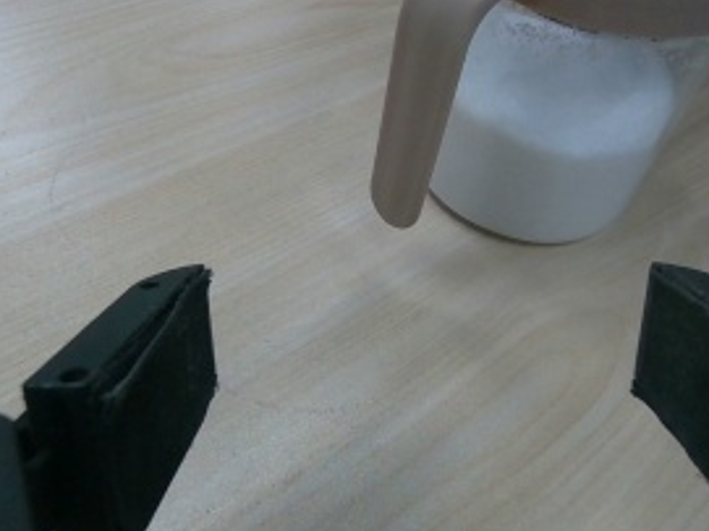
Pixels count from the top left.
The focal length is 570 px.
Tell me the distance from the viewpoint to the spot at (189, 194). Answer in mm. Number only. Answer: 193
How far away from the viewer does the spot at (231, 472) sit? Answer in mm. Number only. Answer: 137
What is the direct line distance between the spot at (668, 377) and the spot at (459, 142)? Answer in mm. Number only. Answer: 103
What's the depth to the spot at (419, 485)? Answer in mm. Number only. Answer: 137
